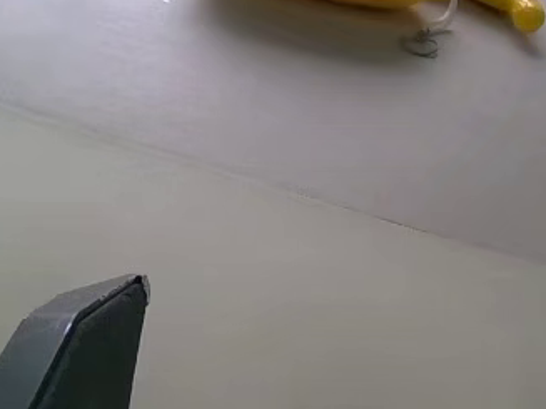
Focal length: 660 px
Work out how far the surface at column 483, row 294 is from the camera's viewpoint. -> 18.0 centimetres.
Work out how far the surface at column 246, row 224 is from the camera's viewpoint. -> 19.0 centimetres.
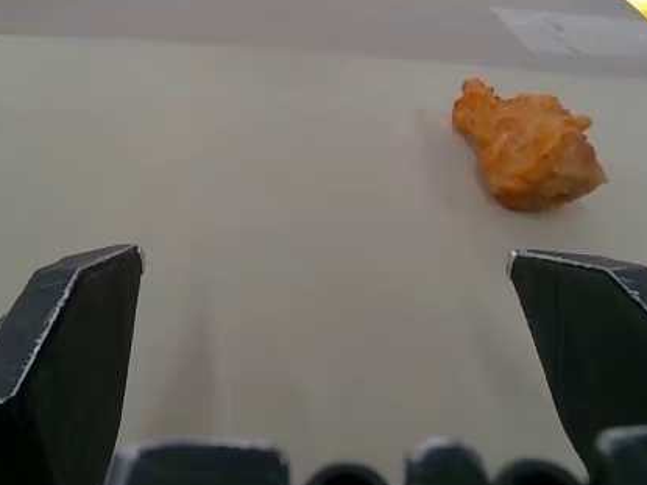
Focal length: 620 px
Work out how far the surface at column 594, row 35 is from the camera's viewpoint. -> 38.2 centimetres.
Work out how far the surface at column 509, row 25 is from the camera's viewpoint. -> 37.0 centimetres.
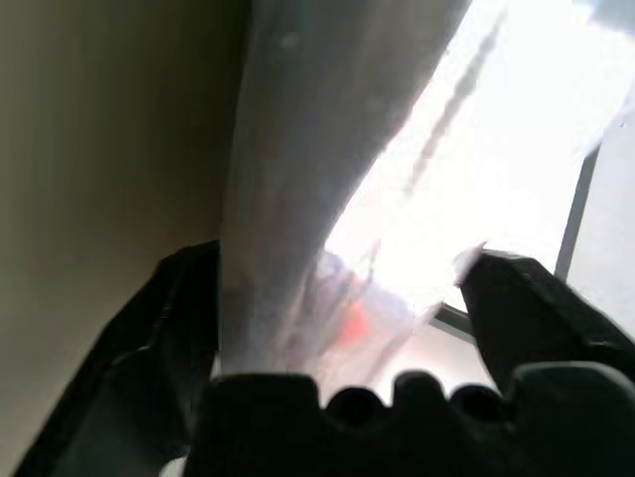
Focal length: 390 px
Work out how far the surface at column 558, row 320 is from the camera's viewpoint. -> 6.7 centimetres.
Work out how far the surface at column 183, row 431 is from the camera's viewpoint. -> 7.1 centimetres.
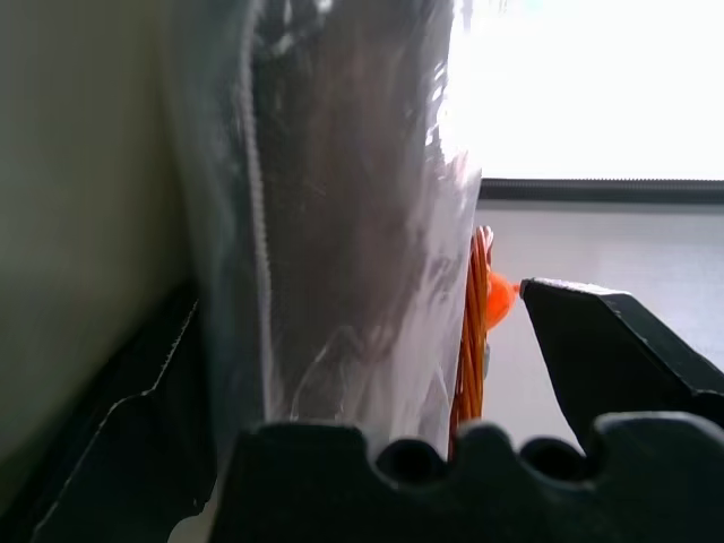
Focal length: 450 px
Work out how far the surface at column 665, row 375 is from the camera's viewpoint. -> 6.2 centimetres.
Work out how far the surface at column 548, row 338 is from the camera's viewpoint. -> 9.4 centimetres.
